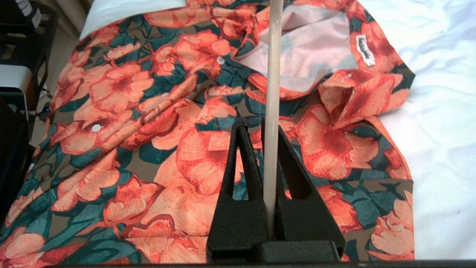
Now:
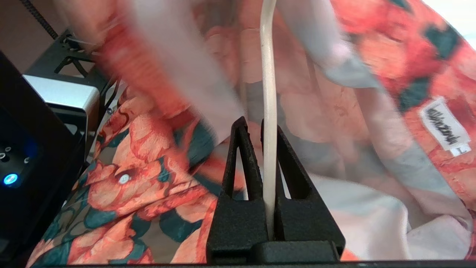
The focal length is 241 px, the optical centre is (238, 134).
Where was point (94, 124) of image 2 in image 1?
[32, 104]
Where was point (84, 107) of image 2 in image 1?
[20, 86]
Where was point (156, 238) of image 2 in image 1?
[138, 165]
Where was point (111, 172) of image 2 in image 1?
[77, 127]
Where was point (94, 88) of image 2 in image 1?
[25, 68]
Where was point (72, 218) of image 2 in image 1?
[51, 169]
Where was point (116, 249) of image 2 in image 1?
[105, 178]
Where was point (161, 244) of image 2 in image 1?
[142, 165]
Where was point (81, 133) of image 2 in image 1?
[22, 112]
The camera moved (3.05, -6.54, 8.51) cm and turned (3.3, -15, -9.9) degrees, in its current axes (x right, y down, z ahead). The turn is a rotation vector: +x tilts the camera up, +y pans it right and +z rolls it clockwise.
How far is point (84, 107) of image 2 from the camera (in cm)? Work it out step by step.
Same point in image 1: (20, 86)
Lens distortion: small
Corrected for the turn = (20, 86) rotated by (-3.3, 15, 9.9) degrees = (124, 81)
Parallax in x = 124 − 84 = 40 px
Pixels from centre = 124 − 238 = -114 px
Depth = (focal length × move right − pixels from centre × move ahead) ÷ parallax = (241 × 3.05 − (-114) × 8.51) ÷ 40 = (735.05 − (-970.14)) ÷ 40 = 1705.19 ÷ 40 = 42.6 cm
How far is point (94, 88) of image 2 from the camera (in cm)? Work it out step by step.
Same point in image 1: (25, 68)
Lens distortion: small
Corrected for the turn = (25, 68) rotated by (-3.3, 15, 9.9) degrees = (130, 67)
Parallax in x = 130 − 94 = 36 px
Pixels from centre = 130 − 238 = -108 px
Depth = (focal length × move right − pixels from centre × move ahead) ÷ parallax = (241 × 3.05 − (-108) × 8.51) ÷ 36 = (735.05 − (-919.08)) ÷ 36 = 1654.13 ÷ 36 = 45.9 cm
